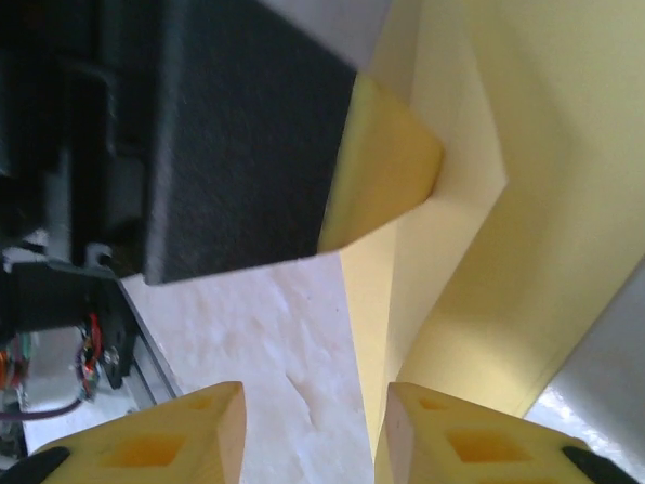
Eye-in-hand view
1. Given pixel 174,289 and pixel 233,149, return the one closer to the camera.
pixel 233,149
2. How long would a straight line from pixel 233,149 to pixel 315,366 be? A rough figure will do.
~118 millimetres
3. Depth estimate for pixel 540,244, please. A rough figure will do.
~107 millimetres
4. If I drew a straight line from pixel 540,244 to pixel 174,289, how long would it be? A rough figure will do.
~221 millimetres
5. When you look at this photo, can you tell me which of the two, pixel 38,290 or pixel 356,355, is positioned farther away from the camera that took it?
pixel 38,290
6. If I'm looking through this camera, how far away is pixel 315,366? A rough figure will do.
~171 millimetres
